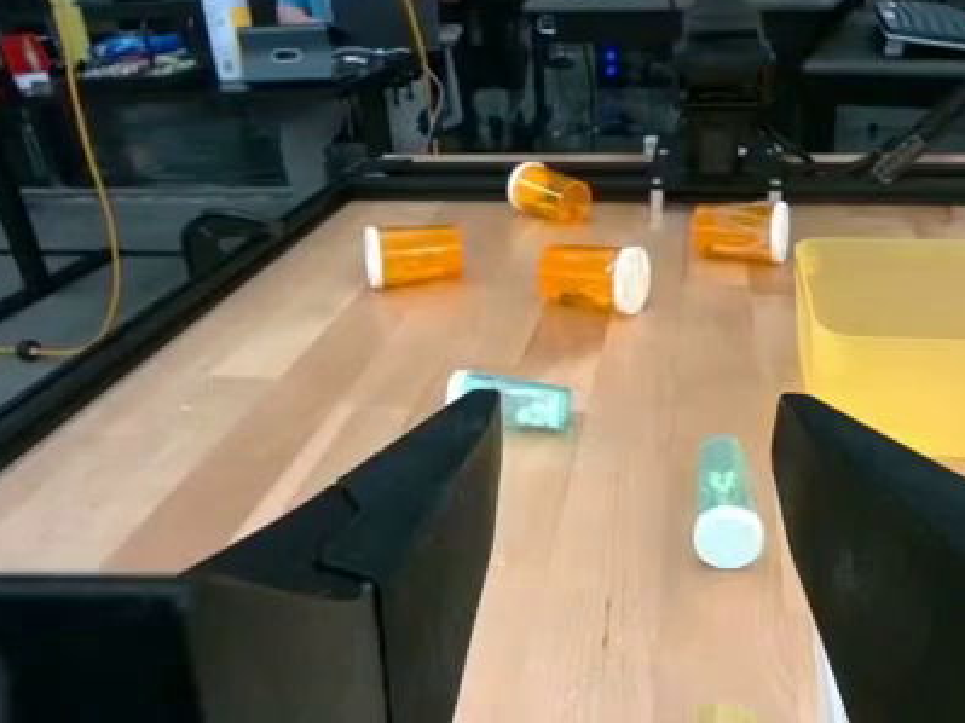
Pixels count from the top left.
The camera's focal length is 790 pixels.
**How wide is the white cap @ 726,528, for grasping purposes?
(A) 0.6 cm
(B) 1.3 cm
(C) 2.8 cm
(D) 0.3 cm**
(C)

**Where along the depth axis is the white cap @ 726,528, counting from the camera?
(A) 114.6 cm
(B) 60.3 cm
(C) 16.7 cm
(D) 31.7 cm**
(D)

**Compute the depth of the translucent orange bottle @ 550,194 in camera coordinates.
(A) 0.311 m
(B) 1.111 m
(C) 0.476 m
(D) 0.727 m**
(D)

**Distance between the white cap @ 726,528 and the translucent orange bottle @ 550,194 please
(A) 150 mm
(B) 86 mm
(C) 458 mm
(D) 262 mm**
(C)

